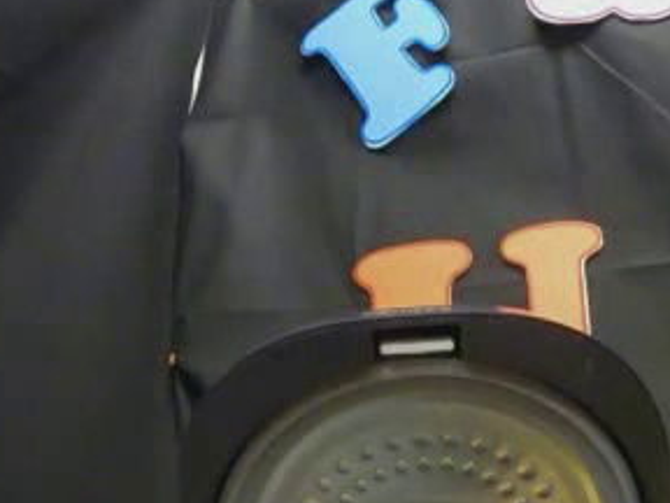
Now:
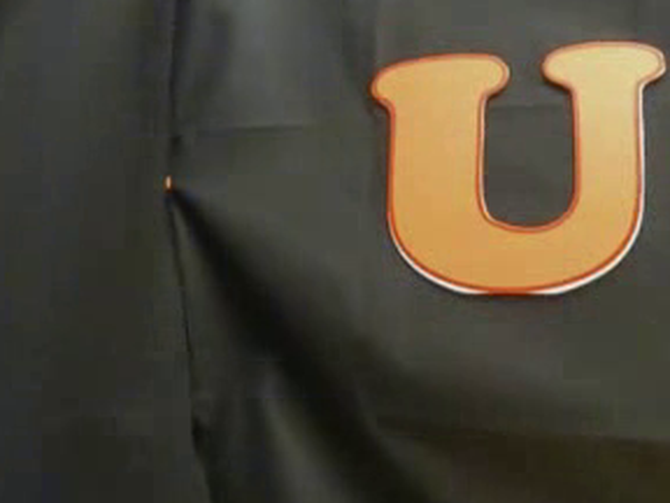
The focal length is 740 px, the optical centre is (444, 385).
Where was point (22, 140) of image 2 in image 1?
[42, 305]
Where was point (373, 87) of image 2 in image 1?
[354, 272]
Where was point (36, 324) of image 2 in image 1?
[48, 474]
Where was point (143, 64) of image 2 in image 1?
[148, 245]
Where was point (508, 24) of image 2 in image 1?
[469, 208]
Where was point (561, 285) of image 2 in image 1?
hidden
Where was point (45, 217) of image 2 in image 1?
[60, 377]
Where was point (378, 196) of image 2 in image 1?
hidden
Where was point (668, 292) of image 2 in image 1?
hidden
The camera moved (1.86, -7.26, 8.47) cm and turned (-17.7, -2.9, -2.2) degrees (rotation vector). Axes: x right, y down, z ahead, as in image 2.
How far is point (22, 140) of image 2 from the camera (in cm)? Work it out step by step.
Same point in image 1: (42, 305)
Lens distortion: too large to triangulate
Depth: about 69.2 cm
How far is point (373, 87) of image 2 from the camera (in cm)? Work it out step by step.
Same point in image 1: (354, 272)
Lens distortion: too large to triangulate
Depth: about 77.2 cm
